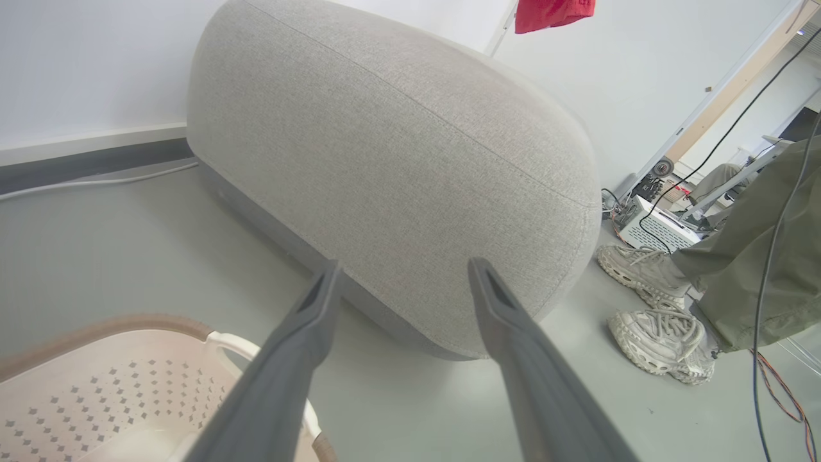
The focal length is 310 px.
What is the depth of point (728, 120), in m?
2.930
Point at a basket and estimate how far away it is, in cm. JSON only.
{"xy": [95, 327], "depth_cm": 20.3}
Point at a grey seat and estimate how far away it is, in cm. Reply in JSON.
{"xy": [397, 160], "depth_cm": 31.1}
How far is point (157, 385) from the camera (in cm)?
24.9
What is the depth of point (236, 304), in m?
0.421
